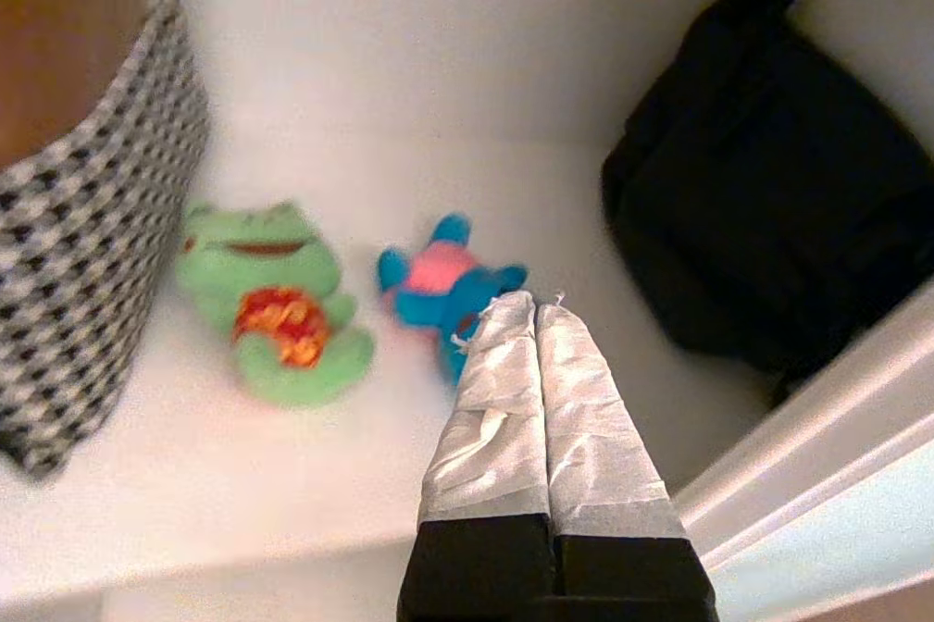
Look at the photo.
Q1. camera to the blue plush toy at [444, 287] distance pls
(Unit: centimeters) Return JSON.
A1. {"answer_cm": 52.0}

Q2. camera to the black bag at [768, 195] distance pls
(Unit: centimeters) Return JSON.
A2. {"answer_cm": 59.0}

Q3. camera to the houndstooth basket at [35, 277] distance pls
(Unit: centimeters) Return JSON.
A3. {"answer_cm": 31.3}

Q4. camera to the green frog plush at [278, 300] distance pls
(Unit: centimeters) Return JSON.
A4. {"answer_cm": 47.1}

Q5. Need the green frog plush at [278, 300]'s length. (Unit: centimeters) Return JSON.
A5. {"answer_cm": 18.8}

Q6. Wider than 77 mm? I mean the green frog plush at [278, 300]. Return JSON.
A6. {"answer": true}

